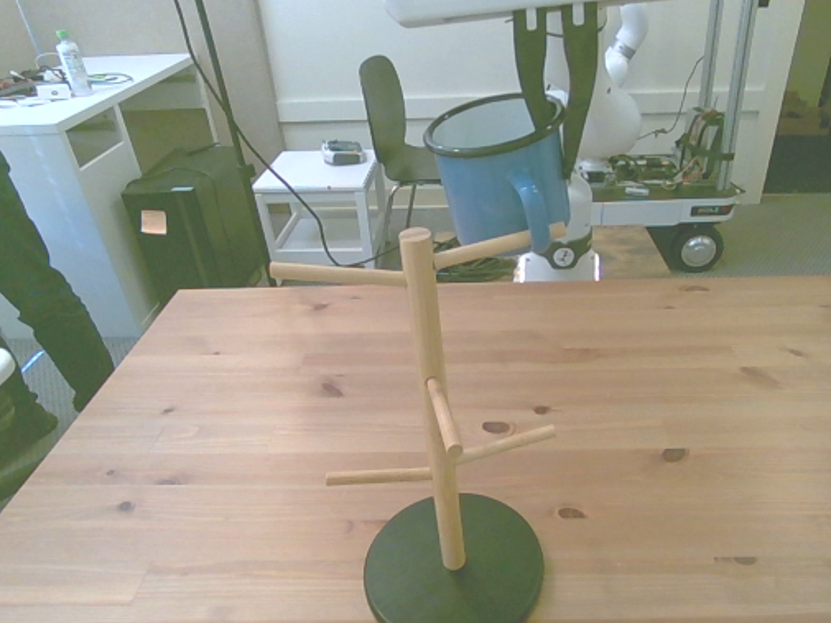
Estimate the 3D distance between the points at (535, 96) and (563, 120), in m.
0.023
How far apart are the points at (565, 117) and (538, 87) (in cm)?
2.4
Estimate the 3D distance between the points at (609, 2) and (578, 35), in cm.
3.6
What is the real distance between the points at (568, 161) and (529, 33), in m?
0.079
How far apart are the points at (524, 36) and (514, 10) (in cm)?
1.6
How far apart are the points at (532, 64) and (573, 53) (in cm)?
2.5
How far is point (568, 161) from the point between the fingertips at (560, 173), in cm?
1.4
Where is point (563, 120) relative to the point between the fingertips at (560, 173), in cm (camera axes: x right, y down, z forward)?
-0.1, -2.7, -2.1
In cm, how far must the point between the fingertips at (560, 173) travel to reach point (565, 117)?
3.6
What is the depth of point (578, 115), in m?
0.398
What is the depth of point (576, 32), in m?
0.383
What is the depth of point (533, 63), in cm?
39.1
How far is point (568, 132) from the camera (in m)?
0.401
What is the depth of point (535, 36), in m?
0.386
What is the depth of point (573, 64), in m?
0.389
